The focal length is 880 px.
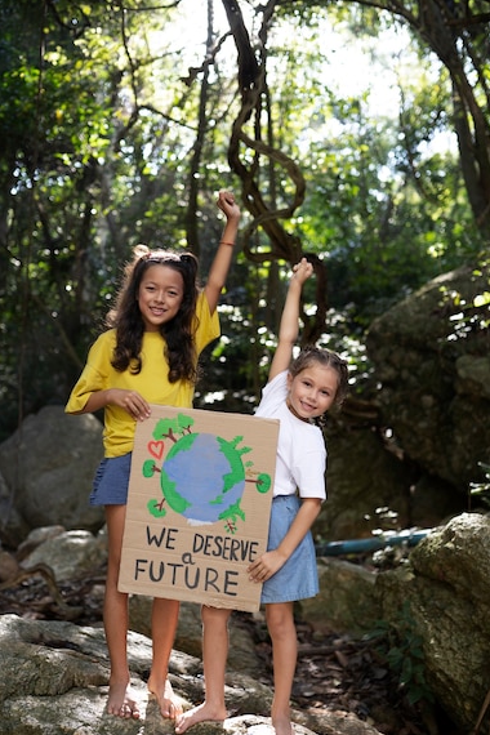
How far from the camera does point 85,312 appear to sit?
1000 centimetres

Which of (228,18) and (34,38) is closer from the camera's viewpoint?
(228,18)

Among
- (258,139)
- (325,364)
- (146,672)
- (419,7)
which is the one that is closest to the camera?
(325,364)

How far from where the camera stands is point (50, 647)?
10.8 ft

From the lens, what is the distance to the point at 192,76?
3907 mm

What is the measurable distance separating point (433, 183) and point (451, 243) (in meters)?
4.34

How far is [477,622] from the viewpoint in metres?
3.47

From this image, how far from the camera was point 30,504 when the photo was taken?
8.64 metres

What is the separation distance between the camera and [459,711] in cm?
346

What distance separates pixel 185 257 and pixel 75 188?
7.28 meters

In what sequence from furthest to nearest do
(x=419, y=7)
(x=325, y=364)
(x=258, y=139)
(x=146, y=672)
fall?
1. (x=419, y=7)
2. (x=258, y=139)
3. (x=146, y=672)
4. (x=325, y=364)

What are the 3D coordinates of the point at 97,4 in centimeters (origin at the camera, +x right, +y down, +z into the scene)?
(-120, -294, 714)

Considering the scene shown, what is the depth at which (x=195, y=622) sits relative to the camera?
4.58m

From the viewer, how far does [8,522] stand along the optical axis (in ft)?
28.0

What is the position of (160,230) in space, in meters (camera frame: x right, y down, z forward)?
(-0.98, -1.59, 10.20)

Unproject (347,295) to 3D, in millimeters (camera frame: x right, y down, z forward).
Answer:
(1175, -820, 10114)

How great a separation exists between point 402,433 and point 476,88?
369cm

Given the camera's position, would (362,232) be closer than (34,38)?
No

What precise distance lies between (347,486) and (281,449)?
13.9 feet

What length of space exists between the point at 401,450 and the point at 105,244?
17.4 feet

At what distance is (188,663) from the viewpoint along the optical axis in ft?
12.1

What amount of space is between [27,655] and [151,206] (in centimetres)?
773

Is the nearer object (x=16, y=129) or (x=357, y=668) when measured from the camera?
(x=357, y=668)
